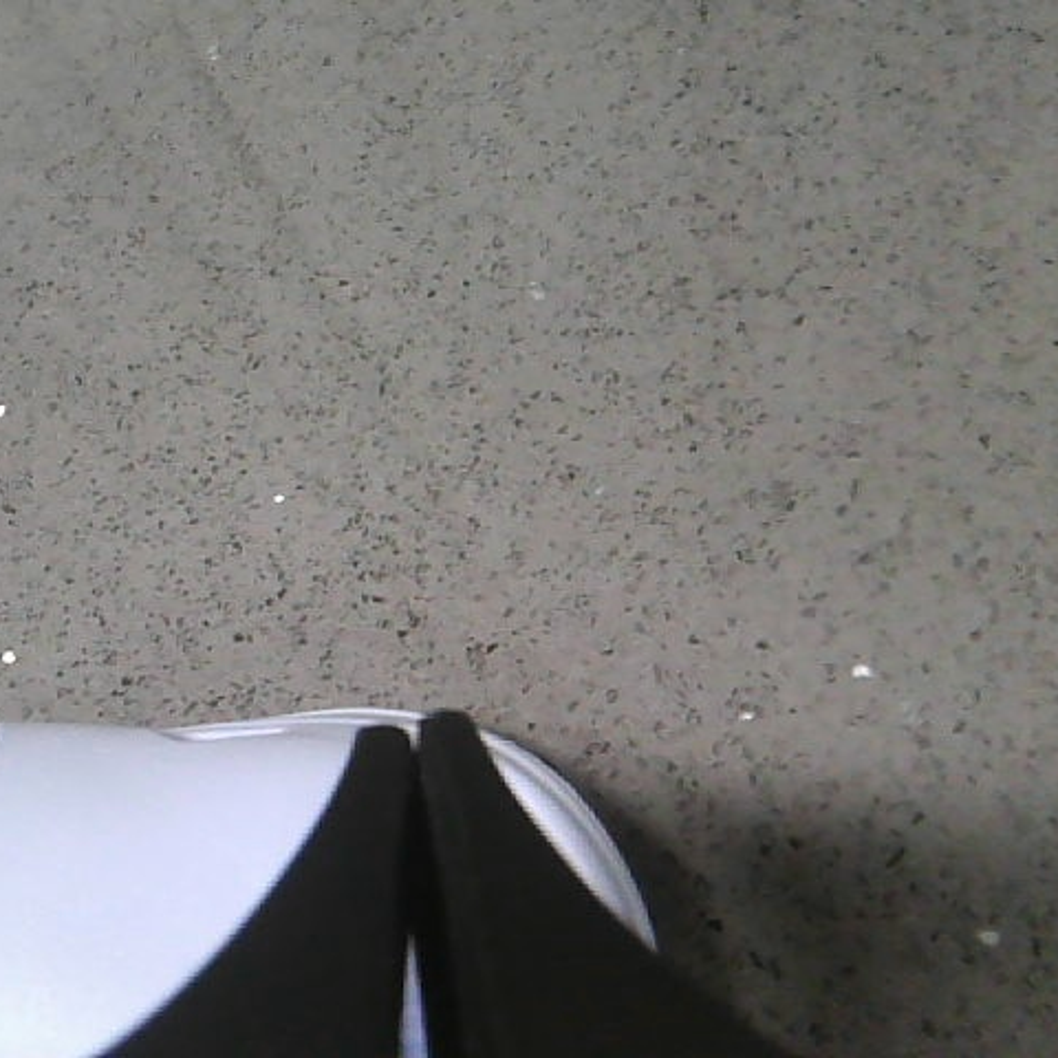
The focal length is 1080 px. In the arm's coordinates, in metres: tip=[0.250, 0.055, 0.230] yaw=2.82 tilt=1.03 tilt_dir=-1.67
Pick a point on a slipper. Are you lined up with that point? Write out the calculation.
Slipper: at (20, 902)
Spot straight below the gripper: (635, 1001)
Offset right in the image ≈ -0.095 m
Offset up in the image ≈ 0.015 m
Image right, in the arm's axes = (cos(yaw), sin(yaw)) = (cos(2.82), sin(2.82)) = (-0.949, 0.316)
Image up, in the arm's axes = (-sin(yaw), cos(yaw)) = (-0.316, -0.949)
Move = offset right × image right + offset up × image up = -0.095 × (-0.949, 0.316) + 0.015 × (-0.316, -0.949) = (0.085, -0.044) m
Target = tip + move = (0.250, 0.055) + (0.085, -0.044) = (0.335, 0.011) m
Length of the move = √(0.085² + (-0.044)²) = 0.096 m
Lined up (within 0.02 m)? 0.096 ≥ 0.02, so no
